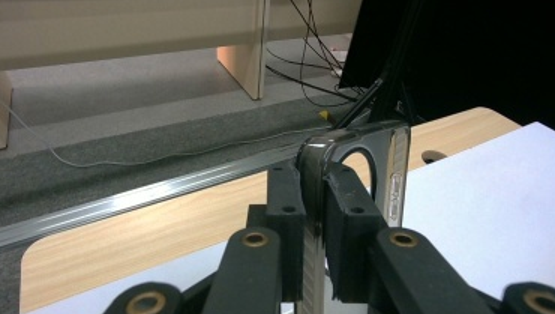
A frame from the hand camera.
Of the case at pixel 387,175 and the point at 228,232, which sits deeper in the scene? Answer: the point at 228,232
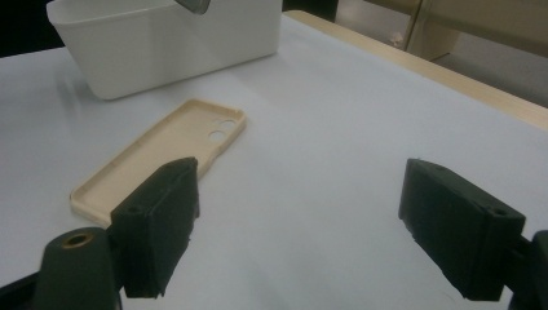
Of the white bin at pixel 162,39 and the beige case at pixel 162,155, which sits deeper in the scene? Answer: the white bin
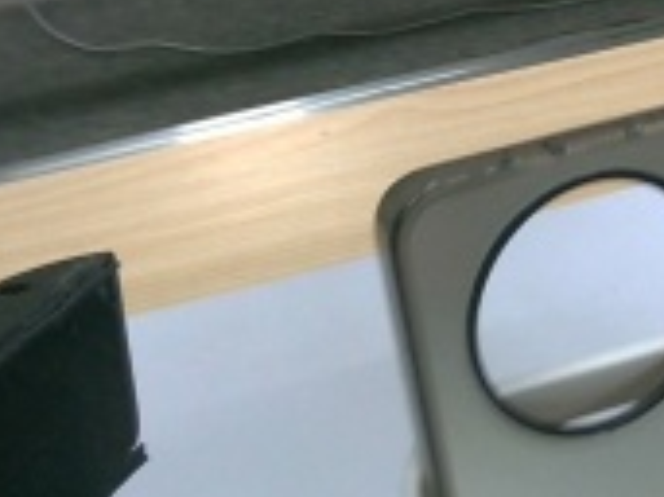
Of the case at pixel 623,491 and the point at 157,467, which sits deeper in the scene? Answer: the point at 157,467
